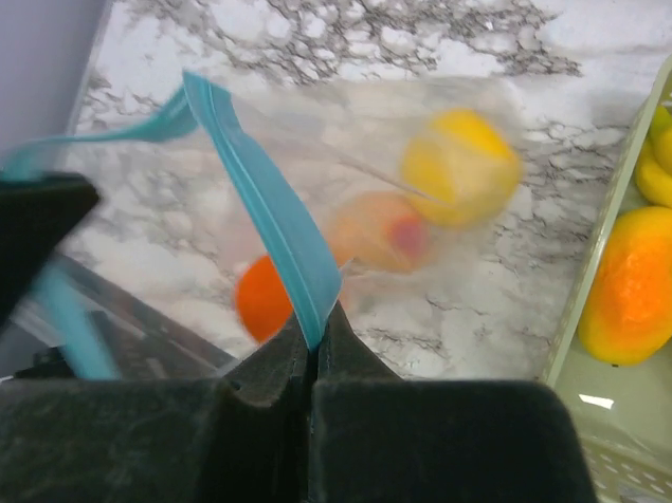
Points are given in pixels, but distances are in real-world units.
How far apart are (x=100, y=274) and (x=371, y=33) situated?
0.435 meters

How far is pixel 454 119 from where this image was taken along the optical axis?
1.213 feet

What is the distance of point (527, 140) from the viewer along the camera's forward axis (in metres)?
0.357

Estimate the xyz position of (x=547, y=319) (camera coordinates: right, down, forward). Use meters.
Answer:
(0.180, 0.058, 0.349)

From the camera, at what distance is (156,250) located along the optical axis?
0.498 meters

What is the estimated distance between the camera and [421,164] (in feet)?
1.249

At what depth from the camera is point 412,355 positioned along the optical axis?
0.389 metres

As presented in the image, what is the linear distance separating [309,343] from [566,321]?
25.0 centimetres

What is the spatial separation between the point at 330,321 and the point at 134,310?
46.6cm

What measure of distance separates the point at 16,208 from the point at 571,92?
1.278ft

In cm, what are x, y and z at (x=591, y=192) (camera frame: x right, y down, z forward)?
(21.2, -4.9, 33.9)

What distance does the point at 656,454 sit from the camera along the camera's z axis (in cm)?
31.8

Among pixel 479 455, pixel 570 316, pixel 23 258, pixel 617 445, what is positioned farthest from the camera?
pixel 617 445

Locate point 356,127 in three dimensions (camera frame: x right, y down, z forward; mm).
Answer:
(20, -123, 412)

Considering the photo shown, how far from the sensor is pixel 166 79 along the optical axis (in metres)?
0.496

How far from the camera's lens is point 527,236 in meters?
0.356

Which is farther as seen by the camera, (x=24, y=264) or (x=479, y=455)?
(x=24, y=264)

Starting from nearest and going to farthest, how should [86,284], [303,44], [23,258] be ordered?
[23,258] < [303,44] < [86,284]

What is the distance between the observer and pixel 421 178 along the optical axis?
38.0 cm

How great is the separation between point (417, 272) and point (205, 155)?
0.895 ft

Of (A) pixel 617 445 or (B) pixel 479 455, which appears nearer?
(B) pixel 479 455

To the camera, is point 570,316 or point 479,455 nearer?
point 479,455

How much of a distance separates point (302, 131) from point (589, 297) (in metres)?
0.303
